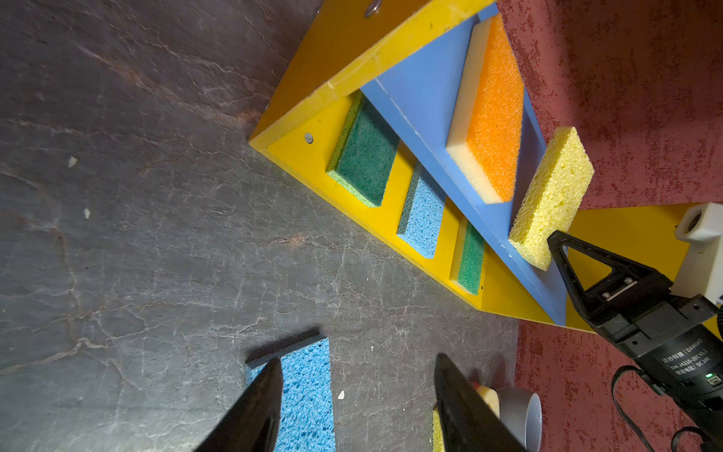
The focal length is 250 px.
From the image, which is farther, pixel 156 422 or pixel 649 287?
pixel 649 287

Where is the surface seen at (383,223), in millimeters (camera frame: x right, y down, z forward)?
(32, -1, 322)

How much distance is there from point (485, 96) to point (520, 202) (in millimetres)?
148

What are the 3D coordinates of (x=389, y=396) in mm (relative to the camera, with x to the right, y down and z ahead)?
(41, 210, 333)

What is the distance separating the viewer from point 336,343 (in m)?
0.279

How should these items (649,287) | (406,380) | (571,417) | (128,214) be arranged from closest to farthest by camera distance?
(128,214) < (649,287) < (406,380) < (571,417)

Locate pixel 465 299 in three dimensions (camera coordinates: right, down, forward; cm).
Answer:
(19.8, 13.1, 47.4)

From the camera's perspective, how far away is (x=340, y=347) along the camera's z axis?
0.927ft

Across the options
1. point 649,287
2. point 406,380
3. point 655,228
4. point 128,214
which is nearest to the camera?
point 128,214

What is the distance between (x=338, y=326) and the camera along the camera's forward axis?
0.282 m

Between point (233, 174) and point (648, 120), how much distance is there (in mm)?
635

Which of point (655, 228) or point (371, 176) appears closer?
point (371, 176)

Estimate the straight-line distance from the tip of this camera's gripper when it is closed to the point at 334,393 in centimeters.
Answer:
22.0

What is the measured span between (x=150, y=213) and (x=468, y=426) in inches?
8.34

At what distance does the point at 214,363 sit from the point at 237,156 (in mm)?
157

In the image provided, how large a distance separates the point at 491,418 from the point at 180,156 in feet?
0.746

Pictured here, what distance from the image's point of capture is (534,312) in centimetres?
44.1

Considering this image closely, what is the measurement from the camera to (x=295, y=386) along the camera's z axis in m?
0.230

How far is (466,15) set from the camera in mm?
89

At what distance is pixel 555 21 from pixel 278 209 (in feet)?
1.436

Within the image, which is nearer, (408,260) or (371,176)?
(371,176)

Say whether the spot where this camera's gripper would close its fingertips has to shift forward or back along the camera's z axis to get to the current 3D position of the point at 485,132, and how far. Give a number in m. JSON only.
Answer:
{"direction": "forward", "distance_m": 0.071}

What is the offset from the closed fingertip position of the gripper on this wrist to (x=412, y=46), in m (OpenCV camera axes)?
(0.023, -0.119, 0.010)

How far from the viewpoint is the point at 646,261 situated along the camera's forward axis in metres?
0.381

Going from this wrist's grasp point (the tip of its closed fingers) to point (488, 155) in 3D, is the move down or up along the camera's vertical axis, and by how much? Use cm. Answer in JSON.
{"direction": "up", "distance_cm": 9.3}

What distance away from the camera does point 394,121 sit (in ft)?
0.470

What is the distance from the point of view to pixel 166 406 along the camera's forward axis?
17.7cm
